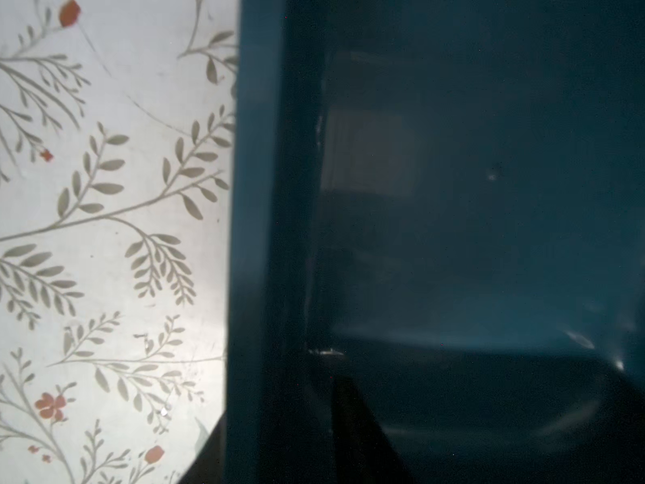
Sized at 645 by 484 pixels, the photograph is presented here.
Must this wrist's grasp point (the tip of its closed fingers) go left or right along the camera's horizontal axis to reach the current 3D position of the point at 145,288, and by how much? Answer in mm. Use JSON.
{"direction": "left", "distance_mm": 67}

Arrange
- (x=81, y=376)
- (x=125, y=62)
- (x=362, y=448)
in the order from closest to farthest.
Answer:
1. (x=362, y=448)
2. (x=125, y=62)
3. (x=81, y=376)

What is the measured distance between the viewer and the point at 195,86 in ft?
0.310

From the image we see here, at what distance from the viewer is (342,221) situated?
0.105 meters

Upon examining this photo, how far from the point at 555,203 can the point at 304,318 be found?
0.344 feet

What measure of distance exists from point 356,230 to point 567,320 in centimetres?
9.8

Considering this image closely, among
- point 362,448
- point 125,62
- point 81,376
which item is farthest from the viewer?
point 81,376

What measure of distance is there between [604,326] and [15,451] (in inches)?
10.67

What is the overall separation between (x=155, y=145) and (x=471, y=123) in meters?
0.116

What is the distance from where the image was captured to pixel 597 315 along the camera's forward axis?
0.124 meters

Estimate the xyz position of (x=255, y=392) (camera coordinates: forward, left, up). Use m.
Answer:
(0.063, 0.016, -0.033)

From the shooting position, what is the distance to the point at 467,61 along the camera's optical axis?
0.095 meters

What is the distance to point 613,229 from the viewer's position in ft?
0.379

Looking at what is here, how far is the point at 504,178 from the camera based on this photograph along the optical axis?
106 millimetres

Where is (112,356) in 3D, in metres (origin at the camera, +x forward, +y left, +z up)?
(0.113, 0.093, -0.047)

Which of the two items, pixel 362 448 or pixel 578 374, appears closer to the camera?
pixel 362 448

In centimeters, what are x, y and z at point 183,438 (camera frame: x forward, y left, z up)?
(12.5, 6.7, -8.7)

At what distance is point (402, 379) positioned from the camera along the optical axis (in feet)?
0.401

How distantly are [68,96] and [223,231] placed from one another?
71mm

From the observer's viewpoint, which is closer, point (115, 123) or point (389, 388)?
point (115, 123)

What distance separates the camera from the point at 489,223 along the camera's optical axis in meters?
0.110

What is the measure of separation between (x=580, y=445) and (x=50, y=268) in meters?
0.236

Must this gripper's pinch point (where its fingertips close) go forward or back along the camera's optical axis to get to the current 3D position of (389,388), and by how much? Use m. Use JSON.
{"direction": "forward", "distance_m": 0.027}

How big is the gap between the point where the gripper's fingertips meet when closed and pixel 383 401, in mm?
46

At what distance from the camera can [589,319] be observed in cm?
12.4

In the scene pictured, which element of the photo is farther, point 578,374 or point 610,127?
point 578,374

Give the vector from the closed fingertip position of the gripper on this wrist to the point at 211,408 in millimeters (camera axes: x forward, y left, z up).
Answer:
(27, 44, -23)
